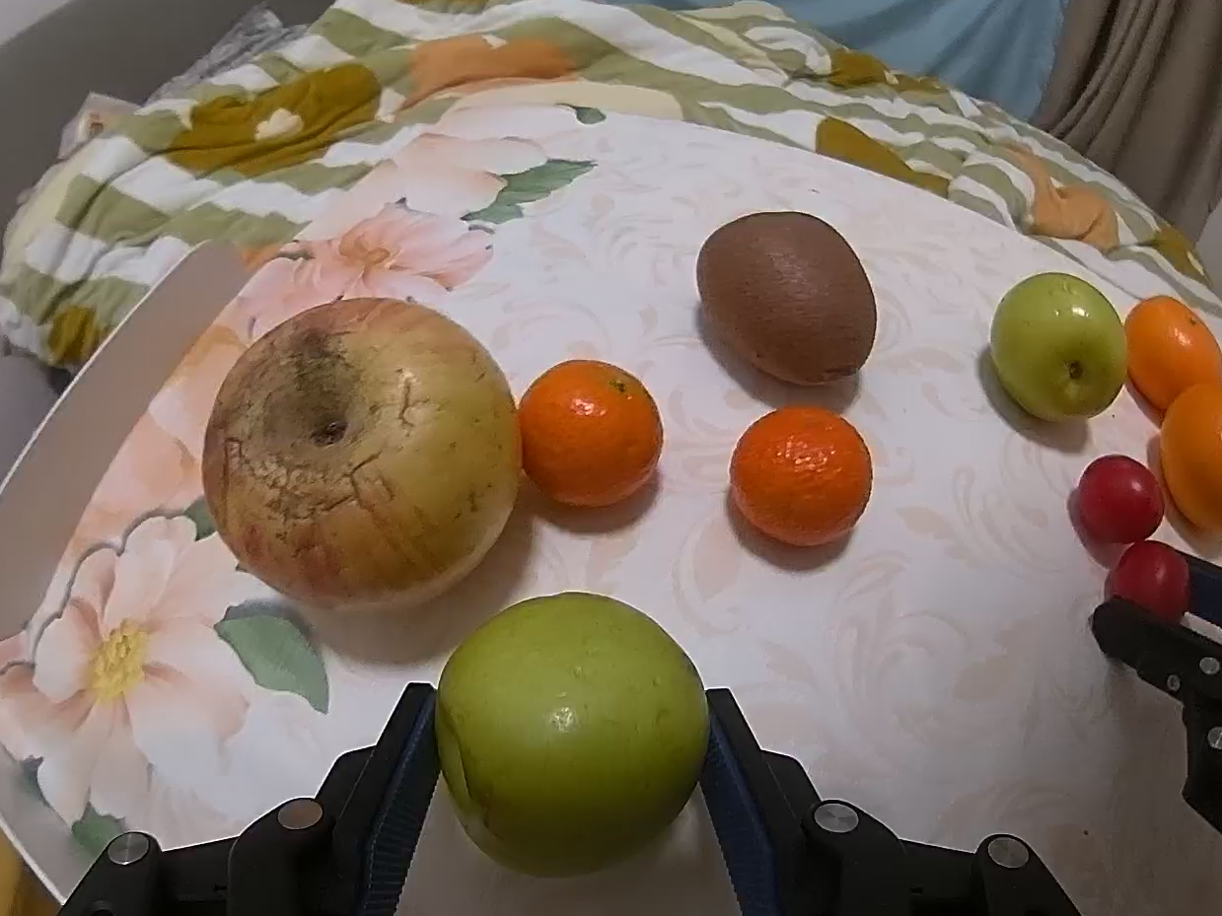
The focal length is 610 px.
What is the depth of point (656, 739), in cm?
9.0
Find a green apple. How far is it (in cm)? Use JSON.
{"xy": [572, 709], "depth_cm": 8.7}
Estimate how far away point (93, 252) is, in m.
0.557
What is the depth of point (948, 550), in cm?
14.9
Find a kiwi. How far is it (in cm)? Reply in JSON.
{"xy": [785, 291], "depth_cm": 15.2}
